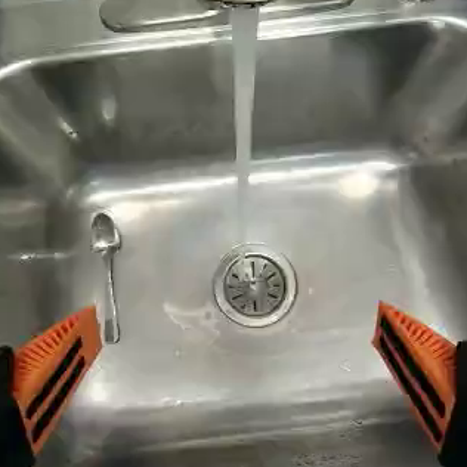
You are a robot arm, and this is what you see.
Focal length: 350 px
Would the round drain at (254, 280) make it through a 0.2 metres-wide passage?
Yes.
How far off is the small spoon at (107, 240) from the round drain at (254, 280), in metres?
0.208 metres.
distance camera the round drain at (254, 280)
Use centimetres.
48.4 centimetres.
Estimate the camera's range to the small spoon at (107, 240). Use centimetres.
47.8 centimetres.
